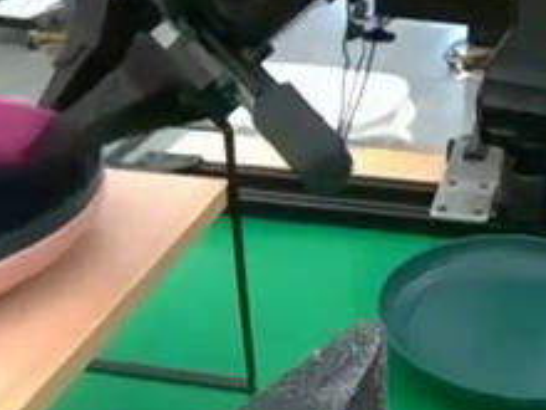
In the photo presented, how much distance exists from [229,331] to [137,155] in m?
0.26

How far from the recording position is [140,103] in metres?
0.34

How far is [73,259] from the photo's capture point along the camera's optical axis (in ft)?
1.32

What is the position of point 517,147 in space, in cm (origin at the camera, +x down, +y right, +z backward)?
(-4.9, 20.9, -66.6)

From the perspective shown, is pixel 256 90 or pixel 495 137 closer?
pixel 256 90

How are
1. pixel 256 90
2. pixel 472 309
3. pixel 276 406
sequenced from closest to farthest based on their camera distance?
pixel 276 406 < pixel 256 90 < pixel 472 309

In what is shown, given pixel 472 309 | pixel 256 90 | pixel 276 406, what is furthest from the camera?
pixel 472 309

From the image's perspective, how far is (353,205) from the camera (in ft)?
2.44

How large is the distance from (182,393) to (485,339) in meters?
0.21

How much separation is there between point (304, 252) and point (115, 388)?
0.21 metres

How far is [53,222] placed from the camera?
35.9 centimetres

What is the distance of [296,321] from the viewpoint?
1.988 feet

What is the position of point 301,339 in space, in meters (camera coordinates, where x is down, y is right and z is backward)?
(0.097, 0.022, -0.586)

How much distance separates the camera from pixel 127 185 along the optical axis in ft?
1.55

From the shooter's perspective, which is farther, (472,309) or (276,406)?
(472,309)

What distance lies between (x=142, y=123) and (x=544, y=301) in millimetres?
358

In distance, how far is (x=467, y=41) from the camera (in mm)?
1015

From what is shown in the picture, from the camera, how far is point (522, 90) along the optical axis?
61.8cm

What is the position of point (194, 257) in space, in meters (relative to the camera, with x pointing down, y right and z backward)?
(0.044, -0.062, -0.701)

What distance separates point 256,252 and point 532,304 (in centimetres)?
24.2

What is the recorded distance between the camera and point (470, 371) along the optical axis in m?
0.52

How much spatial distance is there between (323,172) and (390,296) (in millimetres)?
289

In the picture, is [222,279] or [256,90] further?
[222,279]
